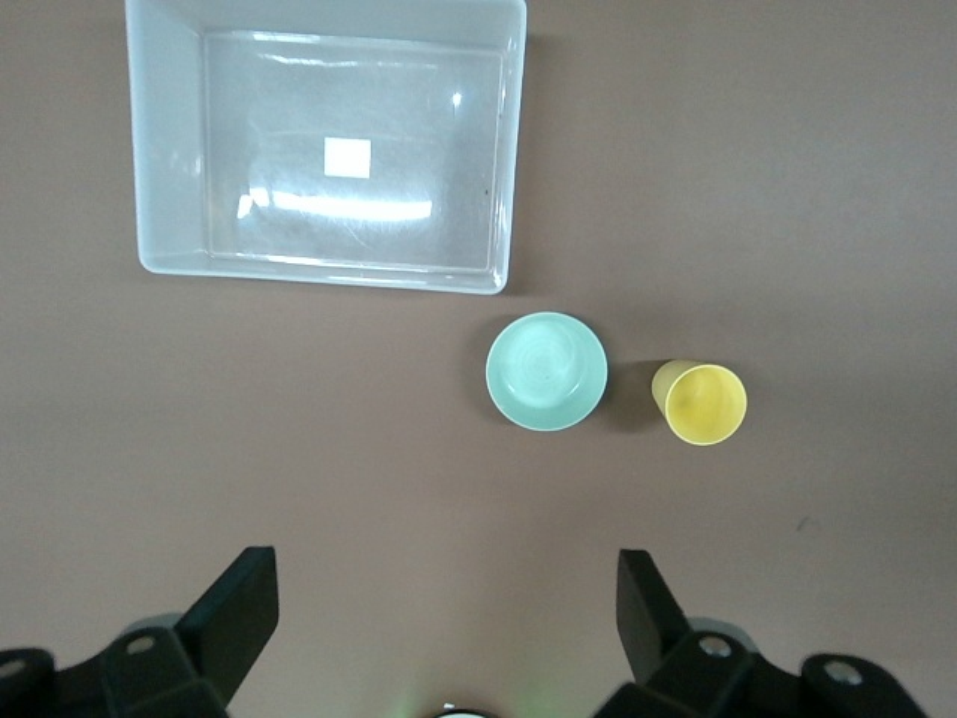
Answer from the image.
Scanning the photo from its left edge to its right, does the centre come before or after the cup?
Before.
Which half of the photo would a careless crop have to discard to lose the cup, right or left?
Right.
